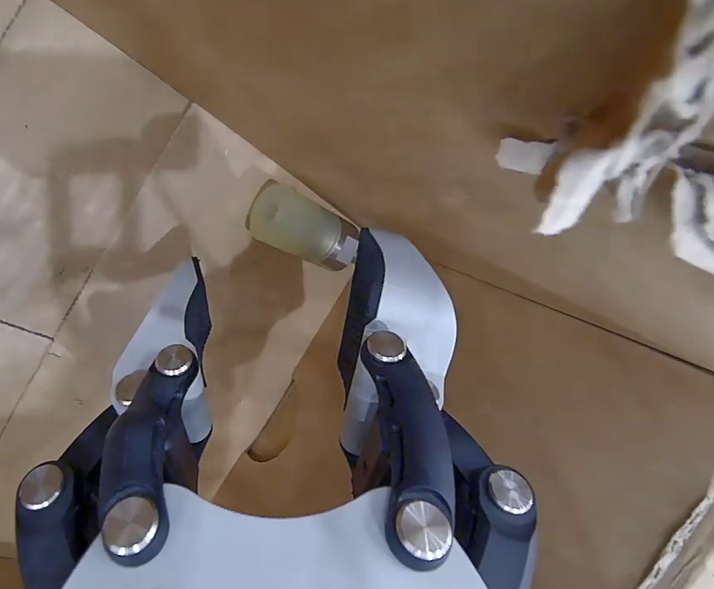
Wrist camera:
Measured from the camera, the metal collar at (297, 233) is 162mm away.
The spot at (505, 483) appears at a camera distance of 78mm.
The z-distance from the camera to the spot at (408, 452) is 73mm.
